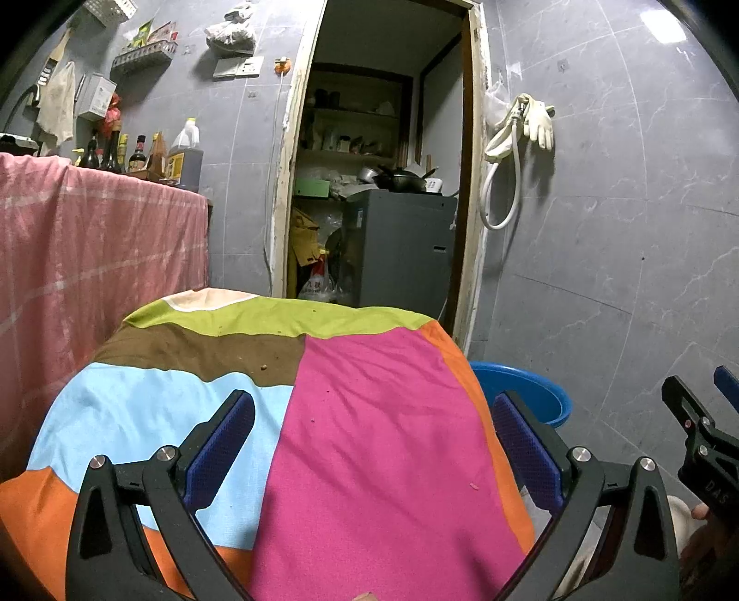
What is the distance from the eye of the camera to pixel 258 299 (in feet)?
1.666

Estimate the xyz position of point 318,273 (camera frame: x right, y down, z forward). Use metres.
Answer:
(-0.344, -0.248, 1.809)

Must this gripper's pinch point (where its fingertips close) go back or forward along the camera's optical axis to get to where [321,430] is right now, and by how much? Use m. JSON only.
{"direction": "forward", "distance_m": 0.066}

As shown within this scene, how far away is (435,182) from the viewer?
1541mm

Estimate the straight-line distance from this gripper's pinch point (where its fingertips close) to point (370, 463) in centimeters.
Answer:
8.3

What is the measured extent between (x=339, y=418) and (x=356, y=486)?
7.1 centimetres

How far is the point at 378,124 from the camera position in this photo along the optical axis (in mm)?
1920

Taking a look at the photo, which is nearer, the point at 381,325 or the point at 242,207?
the point at 381,325

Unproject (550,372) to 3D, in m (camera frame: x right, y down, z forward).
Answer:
(0.575, 0.196, 0.763)

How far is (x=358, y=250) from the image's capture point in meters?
1.357

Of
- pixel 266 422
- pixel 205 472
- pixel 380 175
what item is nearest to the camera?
pixel 205 472

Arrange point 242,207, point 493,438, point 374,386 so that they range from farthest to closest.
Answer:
point 242,207
point 374,386
point 493,438

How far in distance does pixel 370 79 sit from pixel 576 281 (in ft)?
7.347

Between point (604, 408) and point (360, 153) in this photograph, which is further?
point (360, 153)

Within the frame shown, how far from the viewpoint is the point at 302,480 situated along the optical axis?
14.0 cm

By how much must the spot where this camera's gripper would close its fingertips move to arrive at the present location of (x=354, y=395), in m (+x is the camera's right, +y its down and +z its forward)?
(-0.015, 0.041, 0.118)

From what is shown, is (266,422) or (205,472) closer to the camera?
(205,472)

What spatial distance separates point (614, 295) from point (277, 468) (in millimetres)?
806

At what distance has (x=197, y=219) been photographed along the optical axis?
2.006 feet

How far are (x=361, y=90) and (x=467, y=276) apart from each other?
1.890 m

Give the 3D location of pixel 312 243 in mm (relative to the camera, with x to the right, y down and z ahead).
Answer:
(-383, -447, 1795)

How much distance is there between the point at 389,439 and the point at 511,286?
94.5 cm

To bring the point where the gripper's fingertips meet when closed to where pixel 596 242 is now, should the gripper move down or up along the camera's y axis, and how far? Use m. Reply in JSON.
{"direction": "up", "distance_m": 0.227}

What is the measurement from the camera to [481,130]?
0.884 metres

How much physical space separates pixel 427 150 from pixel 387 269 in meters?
1.059

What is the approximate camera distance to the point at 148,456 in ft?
0.433

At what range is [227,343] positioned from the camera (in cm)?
32.5
